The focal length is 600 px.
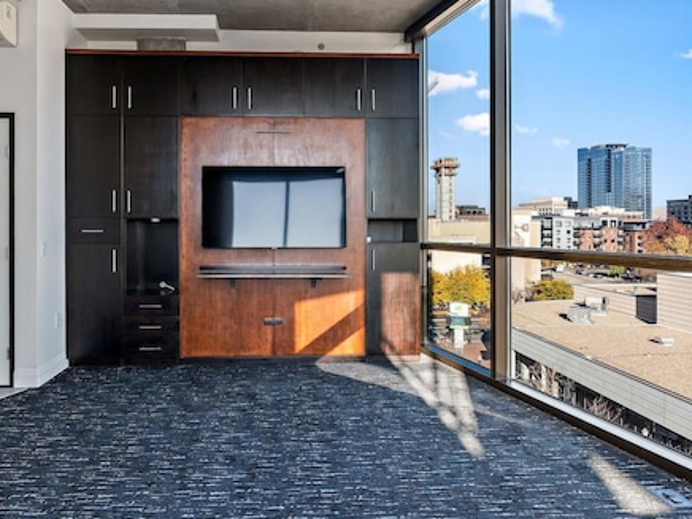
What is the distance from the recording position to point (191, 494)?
2.57 m

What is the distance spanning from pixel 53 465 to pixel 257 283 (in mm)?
2582

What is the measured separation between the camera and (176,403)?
12.9 ft

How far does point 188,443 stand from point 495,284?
2421mm

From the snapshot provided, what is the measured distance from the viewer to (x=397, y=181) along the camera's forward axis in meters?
5.36

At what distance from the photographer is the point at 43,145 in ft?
14.3

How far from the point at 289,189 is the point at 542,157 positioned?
2.16 m

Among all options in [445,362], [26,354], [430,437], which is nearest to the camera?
[430,437]

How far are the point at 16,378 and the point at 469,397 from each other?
328 centimetres

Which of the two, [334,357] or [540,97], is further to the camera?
[334,357]

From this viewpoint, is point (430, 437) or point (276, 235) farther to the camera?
point (276, 235)

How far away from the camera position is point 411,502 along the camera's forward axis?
2573 mm

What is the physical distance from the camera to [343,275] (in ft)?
17.4

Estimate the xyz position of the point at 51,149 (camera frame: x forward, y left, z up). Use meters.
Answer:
(4.55, 2.36, 0.88)

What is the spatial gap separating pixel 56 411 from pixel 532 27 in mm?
3982

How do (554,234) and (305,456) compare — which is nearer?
(305,456)

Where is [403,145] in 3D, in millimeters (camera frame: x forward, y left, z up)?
(5346, -503, 1019)

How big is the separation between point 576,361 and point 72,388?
11.3ft

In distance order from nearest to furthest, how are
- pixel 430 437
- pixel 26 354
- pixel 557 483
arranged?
pixel 557 483 < pixel 430 437 < pixel 26 354

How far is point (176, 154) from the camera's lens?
503 centimetres

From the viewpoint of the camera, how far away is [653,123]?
3.13m

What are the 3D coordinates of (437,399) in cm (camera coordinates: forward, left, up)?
(417, -60, -94)

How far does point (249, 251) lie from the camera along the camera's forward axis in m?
5.30
